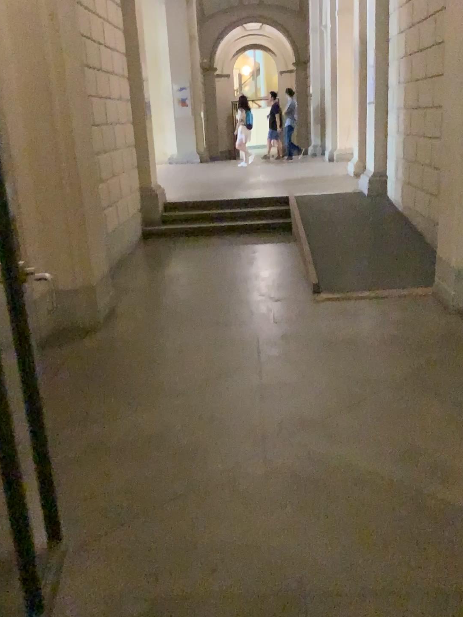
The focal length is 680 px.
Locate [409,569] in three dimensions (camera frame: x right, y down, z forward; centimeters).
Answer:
(59, 87, 221)

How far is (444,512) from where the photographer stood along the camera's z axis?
2.51 meters

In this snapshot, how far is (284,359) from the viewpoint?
4.25 metres

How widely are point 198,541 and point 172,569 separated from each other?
18 centimetres

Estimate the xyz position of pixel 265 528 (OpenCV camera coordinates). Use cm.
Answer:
(13, 82, 249)

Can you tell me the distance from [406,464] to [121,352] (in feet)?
7.38

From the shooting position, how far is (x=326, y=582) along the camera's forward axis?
217 cm

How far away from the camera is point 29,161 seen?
4.80 metres

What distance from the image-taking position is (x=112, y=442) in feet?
10.8

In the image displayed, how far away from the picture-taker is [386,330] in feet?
15.2

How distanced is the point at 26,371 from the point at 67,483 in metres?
0.99

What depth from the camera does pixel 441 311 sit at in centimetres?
495

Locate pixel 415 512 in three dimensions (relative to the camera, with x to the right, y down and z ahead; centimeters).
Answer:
(70, 77, 253)

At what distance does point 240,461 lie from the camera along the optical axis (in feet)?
9.96

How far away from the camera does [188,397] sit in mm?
3782
